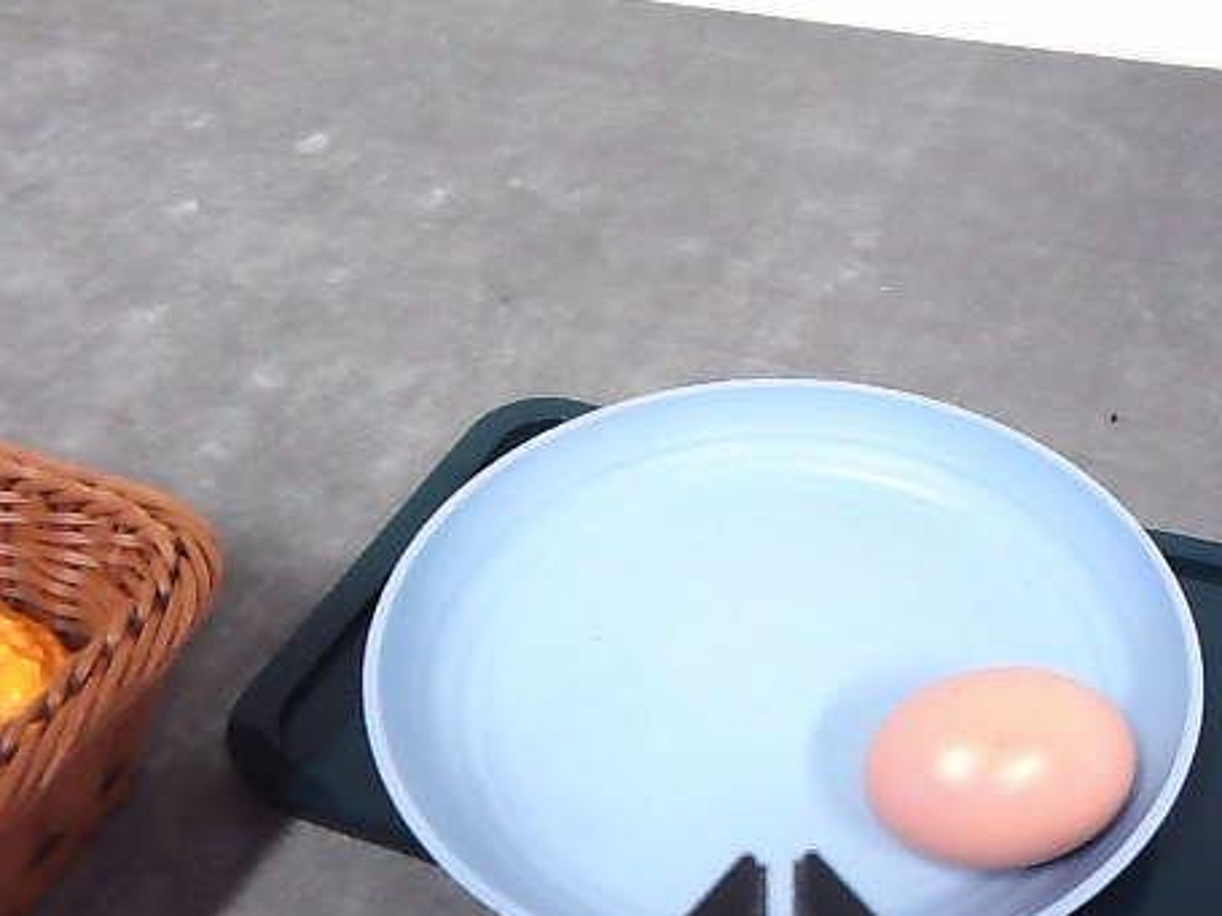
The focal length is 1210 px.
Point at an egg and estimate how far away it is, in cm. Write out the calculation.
Location: (1000, 764)
Endpoints: (866, 766), (1134, 766)
Apparent span = 1134 - 866 = 268 px
True span: about 5.7 cm
Distance from the camera = focal length * true span / apparent span = 1210 * 5.7 / 268 = 25.7 cm
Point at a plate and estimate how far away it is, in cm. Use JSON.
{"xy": [648, 640], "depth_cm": 32.1}
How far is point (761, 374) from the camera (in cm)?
41.8
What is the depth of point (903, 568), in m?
0.34
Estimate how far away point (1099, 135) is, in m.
0.54
